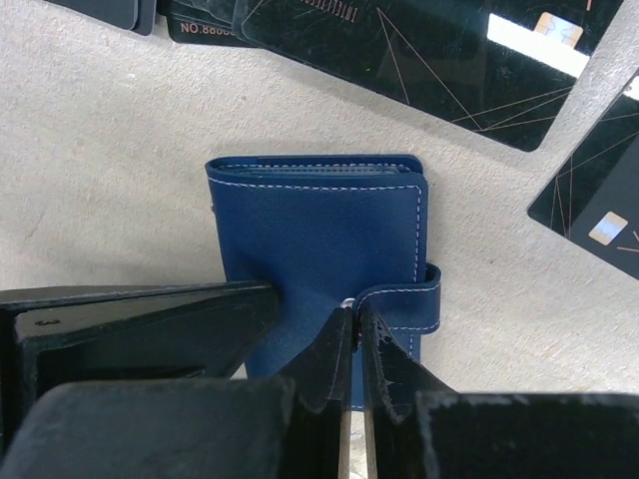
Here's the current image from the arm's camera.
hey which is further back, the point at (436, 37) or the point at (329, 103) The point at (329, 103).
Compared with the navy card holder at (318, 225), is the point at (442, 348) farther from the camera? Write 1 for yes and 0 for no. 1
0.2 meters — is the point at (605, 86) closer than that to the camera? Write 1 for yes and 0 for no. 1
Please give distance of the navy card holder at (318, 225) from the point at (605, 86). 0.100 meters.
